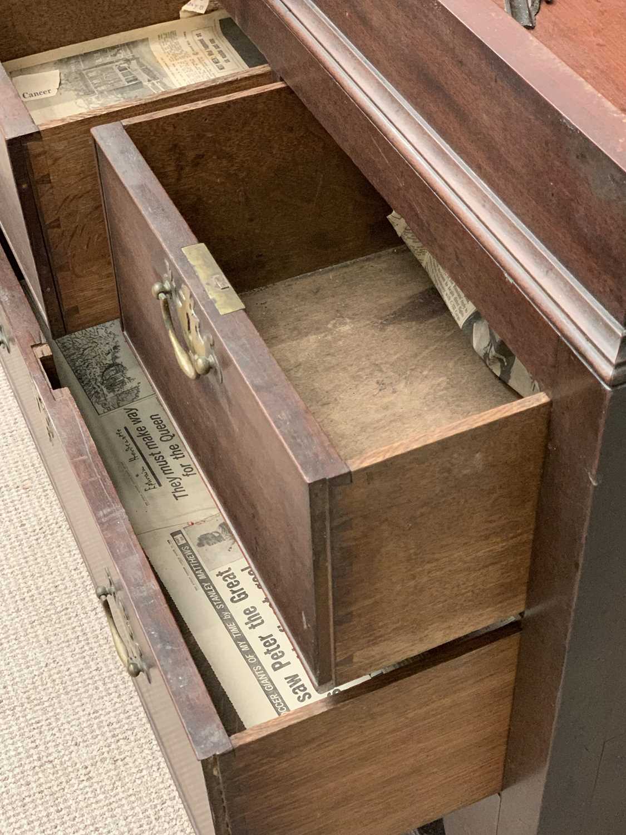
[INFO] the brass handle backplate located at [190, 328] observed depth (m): 1.259
